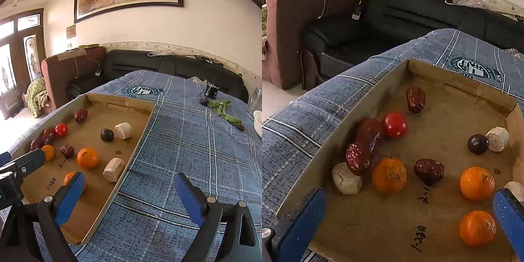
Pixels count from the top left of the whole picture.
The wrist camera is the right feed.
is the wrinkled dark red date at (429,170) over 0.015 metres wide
yes
